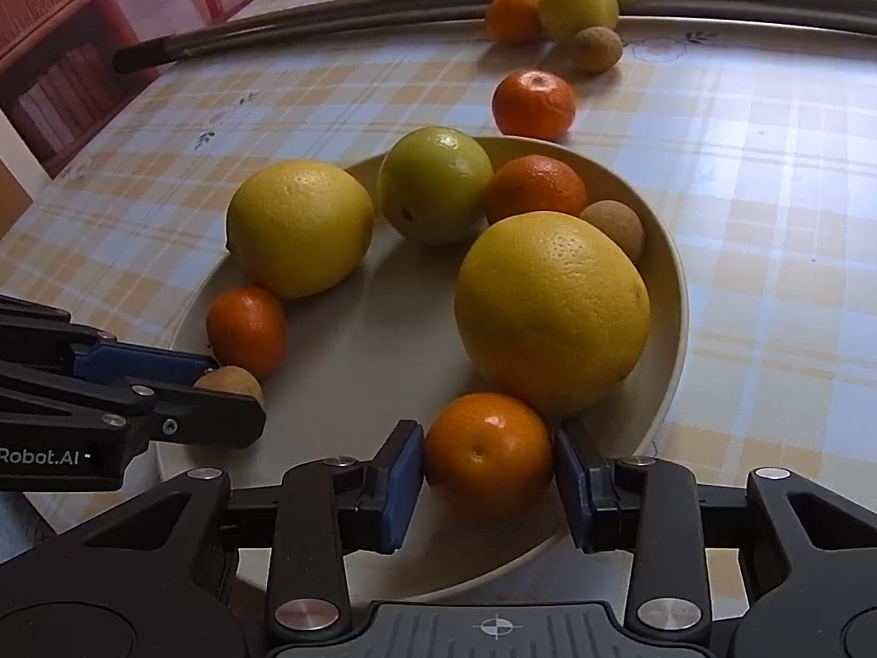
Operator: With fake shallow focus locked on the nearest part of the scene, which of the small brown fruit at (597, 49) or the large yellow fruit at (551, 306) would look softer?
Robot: the small brown fruit
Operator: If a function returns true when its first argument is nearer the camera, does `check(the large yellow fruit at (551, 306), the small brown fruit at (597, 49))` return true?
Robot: yes
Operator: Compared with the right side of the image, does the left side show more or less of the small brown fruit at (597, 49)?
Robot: less
